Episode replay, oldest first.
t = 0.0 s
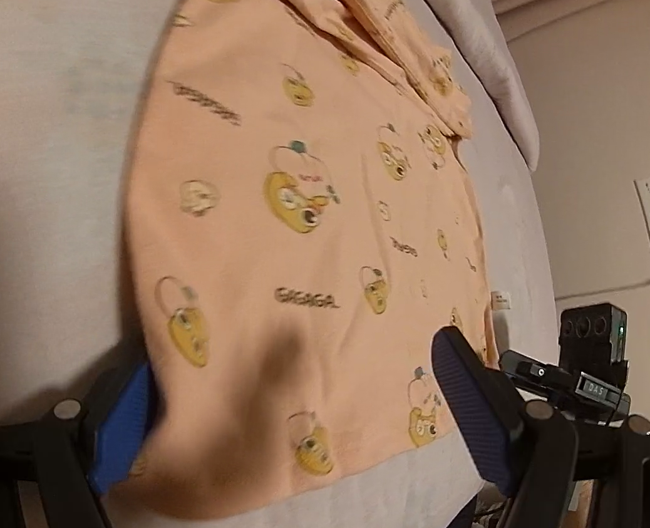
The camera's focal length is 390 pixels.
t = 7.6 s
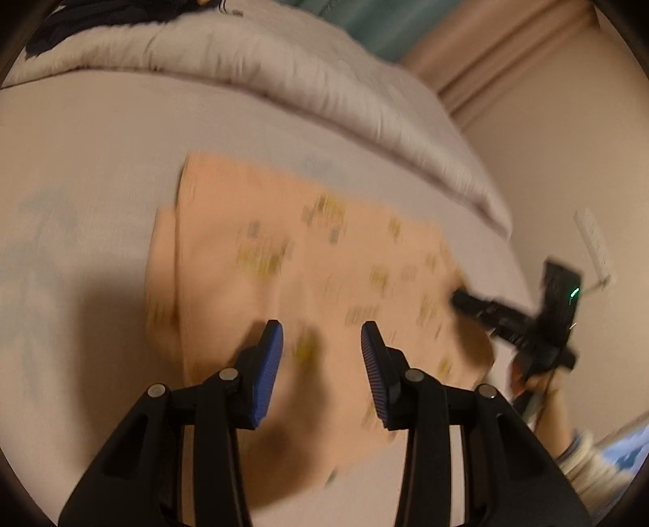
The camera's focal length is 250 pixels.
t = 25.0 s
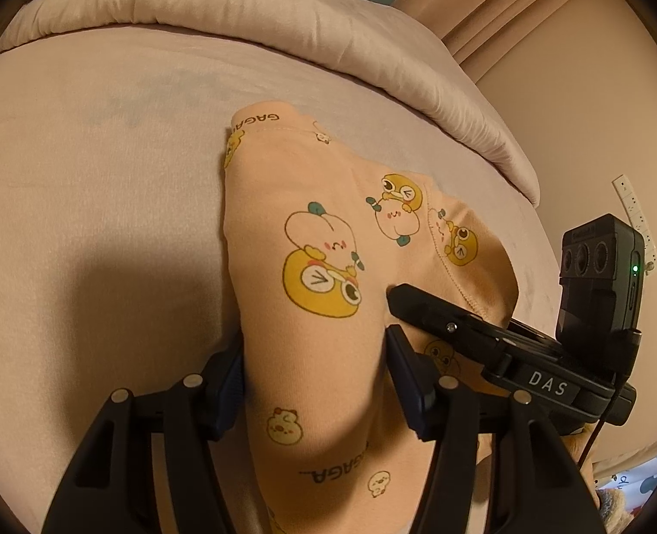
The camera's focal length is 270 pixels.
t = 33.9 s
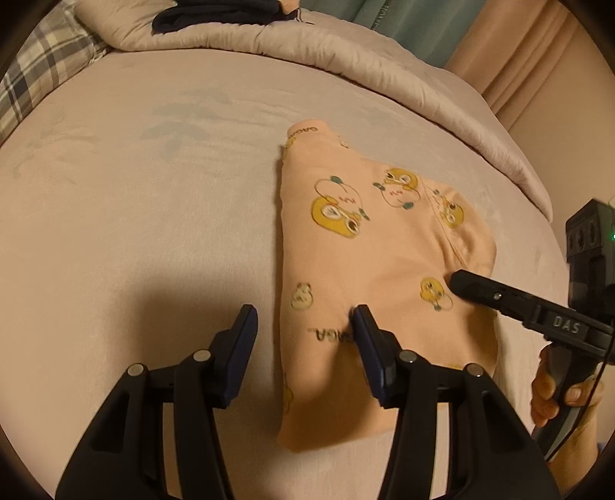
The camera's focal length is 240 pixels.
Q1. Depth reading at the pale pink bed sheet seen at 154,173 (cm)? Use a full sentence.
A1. From the lens, the pale pink bed sheet seen at 154,173 is about 14.7 centimetres away.

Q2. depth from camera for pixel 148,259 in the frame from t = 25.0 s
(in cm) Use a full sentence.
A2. Seen from the camera, pixel 148,259 in the frame from t = 25.0 s lies at a depth of 9.1 centimetres.

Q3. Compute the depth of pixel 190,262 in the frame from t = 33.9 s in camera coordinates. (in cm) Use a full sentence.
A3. The z-distance from the camera to pixel 190,262 in the frame from t = 33.9 s is 12.9 centimetres.

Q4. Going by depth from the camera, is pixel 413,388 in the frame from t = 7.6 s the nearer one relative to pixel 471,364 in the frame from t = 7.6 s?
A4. yes

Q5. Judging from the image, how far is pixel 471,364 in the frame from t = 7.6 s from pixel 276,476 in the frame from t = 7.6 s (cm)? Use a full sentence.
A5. Taking depth into account, pixel 471,364 in the frame from t = 7.6 s and pixel 276,476 in the frame from t = 7.6 s are 22.0 centimetres apart.

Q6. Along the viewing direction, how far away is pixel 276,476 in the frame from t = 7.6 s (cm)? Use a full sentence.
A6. From where the picture was taken, pixel 276,476 in the frame from t = 7.6 s is about 10.1 centimetres away.

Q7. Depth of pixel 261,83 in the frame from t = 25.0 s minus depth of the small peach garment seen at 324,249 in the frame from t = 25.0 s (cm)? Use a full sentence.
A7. Measured from the camera, pixel 261,83 in the frame from t = 25.0 s sits behind the small peach garment seen at 324,249 in the frame from t = 25.0 s by 6.8 centimetres.

